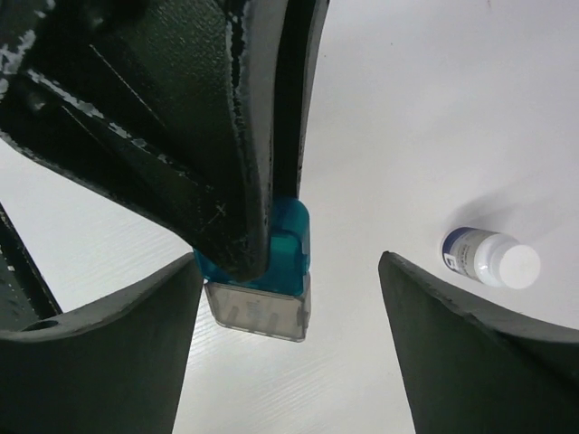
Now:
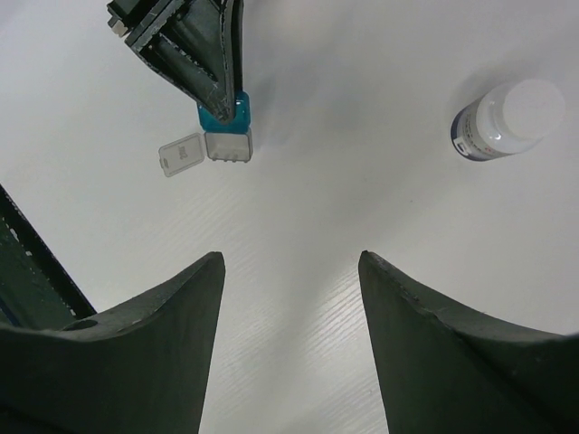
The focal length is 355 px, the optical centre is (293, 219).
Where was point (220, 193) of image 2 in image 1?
hidden
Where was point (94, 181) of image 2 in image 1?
[108, 210]
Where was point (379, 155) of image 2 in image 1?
[384, 249]
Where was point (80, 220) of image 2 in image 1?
[83, 245]
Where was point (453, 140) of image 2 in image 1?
[444, 253]
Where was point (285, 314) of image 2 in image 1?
[273, 369]
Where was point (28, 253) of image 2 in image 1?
[10, 268]
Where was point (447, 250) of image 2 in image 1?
hidden
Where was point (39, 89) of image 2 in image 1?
hidden
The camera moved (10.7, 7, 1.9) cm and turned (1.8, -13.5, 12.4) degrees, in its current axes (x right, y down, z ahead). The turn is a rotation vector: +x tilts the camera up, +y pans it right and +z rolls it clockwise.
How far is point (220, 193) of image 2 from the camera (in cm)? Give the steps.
Same point in image 1: hidden, so can't triangulate
Depth ≈ 33.6 cm
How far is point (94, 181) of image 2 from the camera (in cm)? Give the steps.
Same point in image 1: (108, 210)
Lens distortion: small
Without the rotation = (108, 210) rotated by (-1.8, 13.5, -12.4) degrees = (207, 249)
Disparity in x = 207 - 94 = 113 px
Pixels from centre = 207 - 293 = -86 px
Depth = (focal length * move right - pixels from centre * move ahead) / disparity = (355 * 10.7 - (-86) * 1.9) / 113 = (3798.5 - (-163.4)) / 113 = 3961.9 / 113 = 35.1 cm
